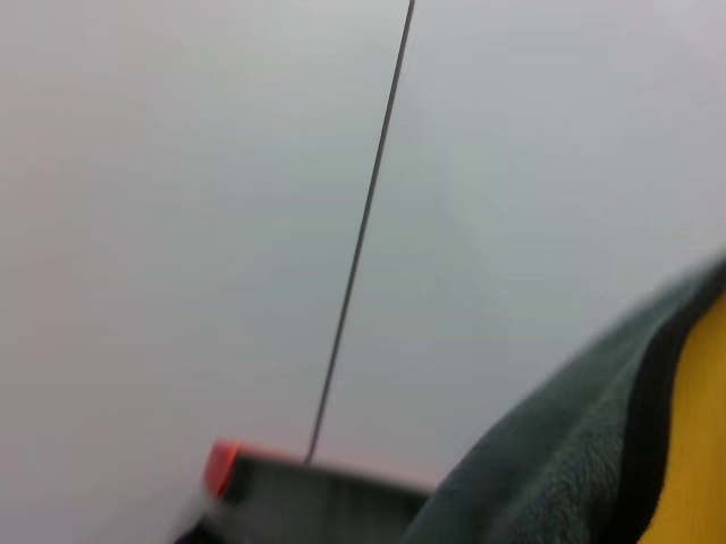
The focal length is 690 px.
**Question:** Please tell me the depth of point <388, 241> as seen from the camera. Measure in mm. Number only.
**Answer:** 528

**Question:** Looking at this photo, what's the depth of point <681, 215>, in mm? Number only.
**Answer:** 617

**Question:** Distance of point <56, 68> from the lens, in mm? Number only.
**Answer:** 470

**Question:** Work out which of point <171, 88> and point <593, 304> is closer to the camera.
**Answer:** point <171, 88>

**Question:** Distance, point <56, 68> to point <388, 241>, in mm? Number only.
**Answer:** 260

